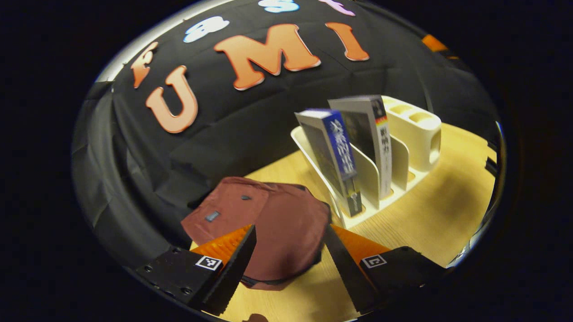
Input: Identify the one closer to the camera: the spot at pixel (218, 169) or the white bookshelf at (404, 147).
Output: The white bookshelf at (404, 147).
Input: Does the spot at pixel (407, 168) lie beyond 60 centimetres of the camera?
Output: Nope.
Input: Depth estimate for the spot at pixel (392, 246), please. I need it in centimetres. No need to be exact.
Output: 16 centimetres.
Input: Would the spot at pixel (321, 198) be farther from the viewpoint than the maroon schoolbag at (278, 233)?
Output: Yep.
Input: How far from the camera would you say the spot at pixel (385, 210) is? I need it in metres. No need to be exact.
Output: 0.24 metres.
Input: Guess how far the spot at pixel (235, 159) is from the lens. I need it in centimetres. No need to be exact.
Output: 63 centimetres.
